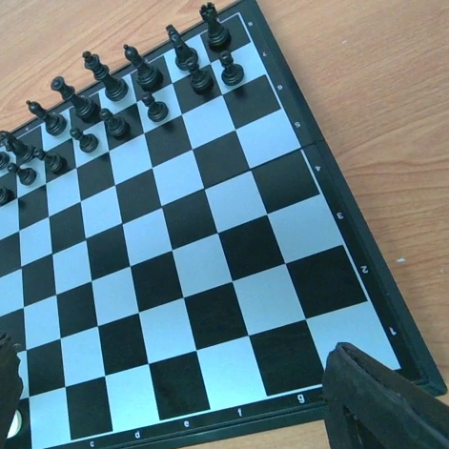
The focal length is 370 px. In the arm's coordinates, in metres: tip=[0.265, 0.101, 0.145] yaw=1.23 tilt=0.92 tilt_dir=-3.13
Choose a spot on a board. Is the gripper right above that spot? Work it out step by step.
Board: pixel (176, 281)
Where the gripper would land: (270, 359)
Offset right in the picture ≈ -0.052 m
Offset up in the picture ≈ 0.046 m
Picture right, in the arm's axes = (cos(yaw), sin(yaw)) = (cos(1.23), sin(1.23)) = (0.334, 0.942)
Picture up, in the arm's axes = (-sin(yaw), cos(yaw)) = (-0.942, 0.334)
Move = offset right × picture right + offset up × picture up = -0.052 × (0.334, 0.942) + 0.046 × (-0.942, 0.334) = (-0.061, -0.034) m
Target = tip + move = (0.265, 0.101) + (-0.061, -0.034) = (0.204, 0.067) m
Distance to move = √((-0.061)² + (-0.034)²) = 0.070 m
Lined up (within 0.02 m)? 0.070 ≥ 0.02, so no
